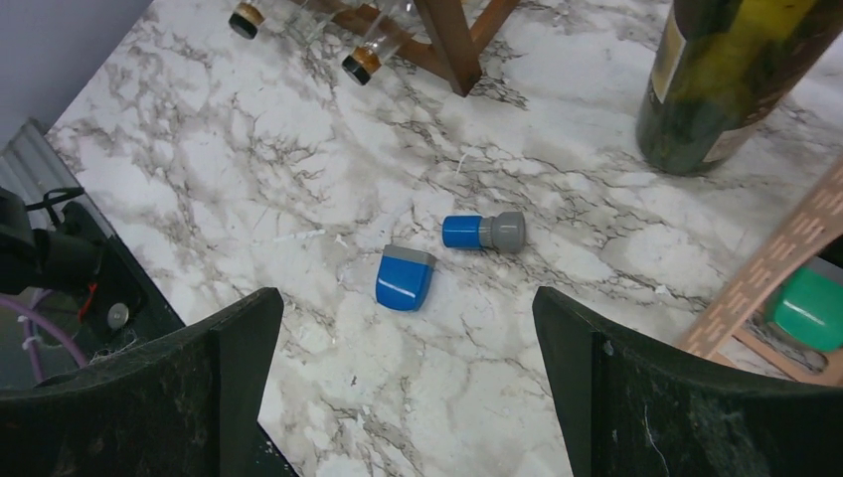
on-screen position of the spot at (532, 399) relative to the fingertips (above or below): Below.
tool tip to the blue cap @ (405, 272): 211 mm.
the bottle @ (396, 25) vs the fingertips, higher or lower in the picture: Higher.
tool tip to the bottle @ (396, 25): 323 mm.
